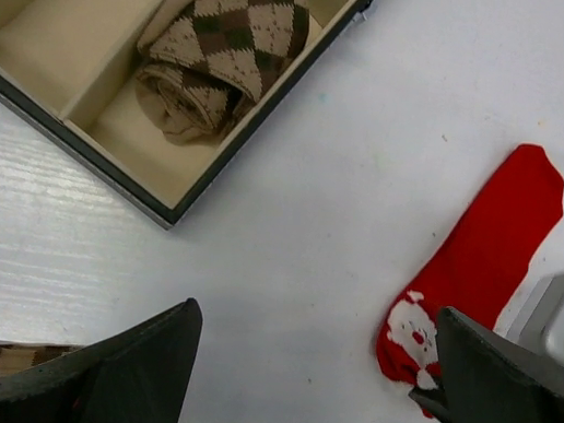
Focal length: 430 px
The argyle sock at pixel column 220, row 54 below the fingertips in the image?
no
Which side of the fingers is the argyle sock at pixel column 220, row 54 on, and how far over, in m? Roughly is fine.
left by 0.05
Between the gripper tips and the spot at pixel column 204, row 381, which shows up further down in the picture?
the spot at pixel column 204, row 381
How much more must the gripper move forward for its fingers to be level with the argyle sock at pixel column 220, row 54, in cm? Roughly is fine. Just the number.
13
